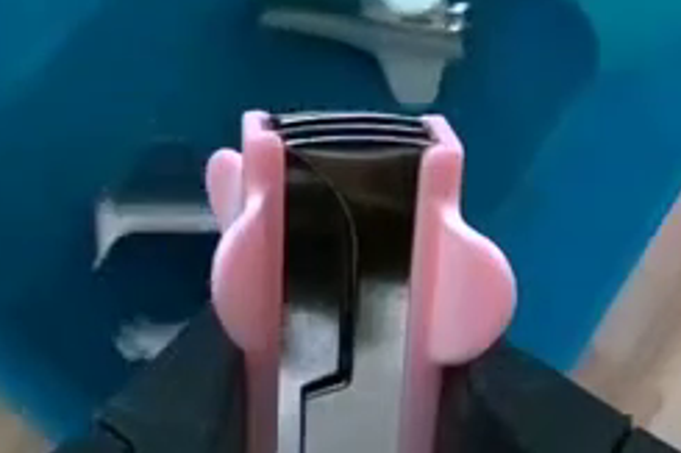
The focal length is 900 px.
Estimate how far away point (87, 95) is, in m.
0.208
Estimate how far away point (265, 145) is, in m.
0.085
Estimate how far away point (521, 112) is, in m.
0.234
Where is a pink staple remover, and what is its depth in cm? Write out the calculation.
Pixel: (365, 287)
Endpoints: (243, 350), (498, 337)
Span in pixels = √((498 − 243)² + (350 − 337)²) = 255 px
Actual span ≈ 2.5 cm
Distance = focal length × actual span ÷ span in pixels = 900 × 2.5 ÷ 255 = 8.8 cm
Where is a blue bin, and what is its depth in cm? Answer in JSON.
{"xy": [37, 40], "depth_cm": 20.2}
